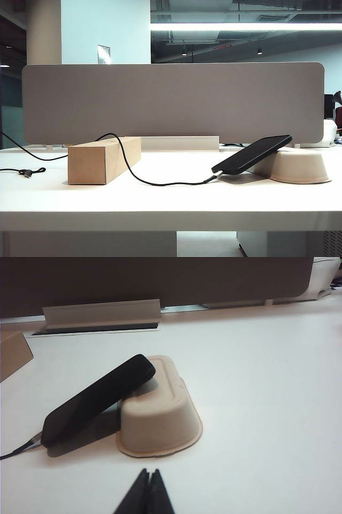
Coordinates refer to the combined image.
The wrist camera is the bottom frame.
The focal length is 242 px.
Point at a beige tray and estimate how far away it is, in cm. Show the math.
Position in the image: (160, 417)
Edge pixels: (120, 423), (188, 393)
Span in pixels = sqrt((188 - 120)^2 + (423 - 393)^2) = 74 px
Physical span: about 9.3 cm
Depth = focal length * physical span / span in pixels = 242 * 9.3 / 74 = 30.4 cm
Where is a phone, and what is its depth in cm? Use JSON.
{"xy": [99, 399], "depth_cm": 30.9}
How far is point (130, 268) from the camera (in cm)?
69.9
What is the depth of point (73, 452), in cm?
30.7
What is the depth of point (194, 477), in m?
0.26
